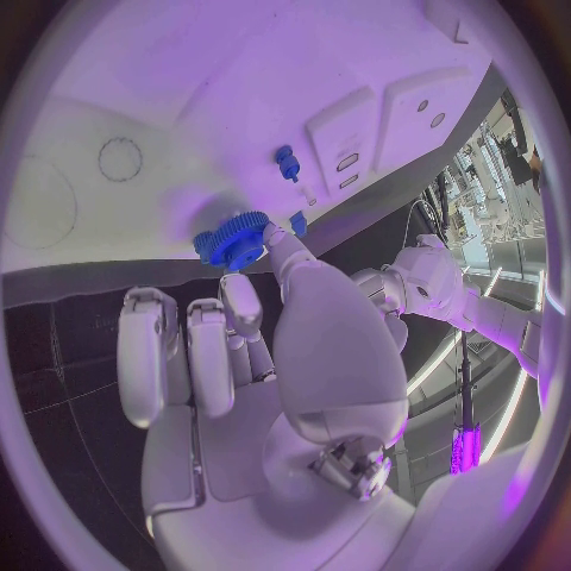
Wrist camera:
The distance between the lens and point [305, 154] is 11.3 cm.
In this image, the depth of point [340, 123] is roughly 8.5 cm.
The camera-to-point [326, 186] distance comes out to 17.3 cm.
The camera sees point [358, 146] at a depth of 11.2 cm.
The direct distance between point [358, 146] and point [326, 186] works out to 6.2 cm.
